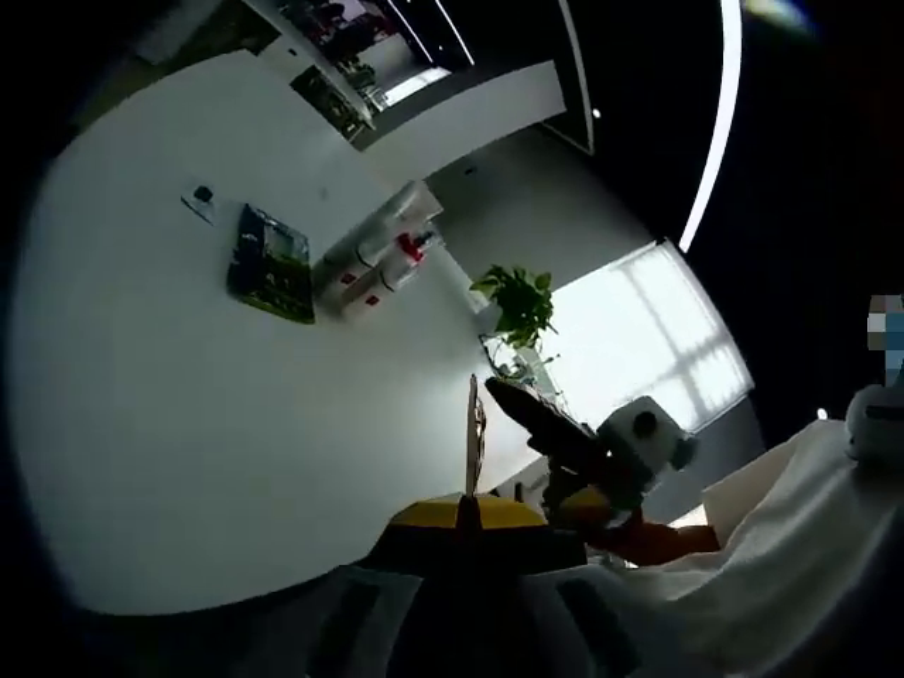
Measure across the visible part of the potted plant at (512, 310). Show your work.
Real size ≈ 34.9 cm
Edges: (510, 271), (514, 348)
Apparent size = sqrt((514 - 510)^2 + (348 - 271)^2) = 77 px
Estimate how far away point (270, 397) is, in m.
0.213
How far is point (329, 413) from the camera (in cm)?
27.4
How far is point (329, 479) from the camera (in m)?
0.230
